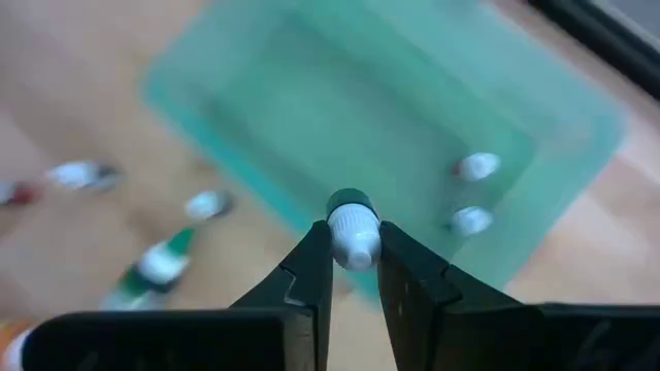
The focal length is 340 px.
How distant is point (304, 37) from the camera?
0.918ft

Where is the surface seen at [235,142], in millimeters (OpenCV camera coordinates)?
(-77, -35, 275)

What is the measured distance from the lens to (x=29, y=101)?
0.283 meters

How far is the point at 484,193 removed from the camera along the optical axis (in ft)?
0.871

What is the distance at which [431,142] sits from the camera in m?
0.270

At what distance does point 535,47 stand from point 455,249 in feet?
0.587

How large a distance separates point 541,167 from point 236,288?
0.856 ft

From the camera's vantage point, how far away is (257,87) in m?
0.278

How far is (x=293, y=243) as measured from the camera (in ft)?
0.875

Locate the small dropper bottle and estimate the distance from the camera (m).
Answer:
(354, 234), 0.098 m

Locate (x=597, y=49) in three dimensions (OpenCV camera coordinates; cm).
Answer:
(21.6, -11.0, 26.9)

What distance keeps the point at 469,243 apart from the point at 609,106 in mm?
160

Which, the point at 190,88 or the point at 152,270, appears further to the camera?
the point at 190,88

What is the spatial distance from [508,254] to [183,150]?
0.898ft

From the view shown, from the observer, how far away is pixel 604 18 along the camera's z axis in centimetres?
25.8

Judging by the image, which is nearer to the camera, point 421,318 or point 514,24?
point 421,318

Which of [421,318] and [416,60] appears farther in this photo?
[416,60]

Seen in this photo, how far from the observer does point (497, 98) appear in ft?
0.890
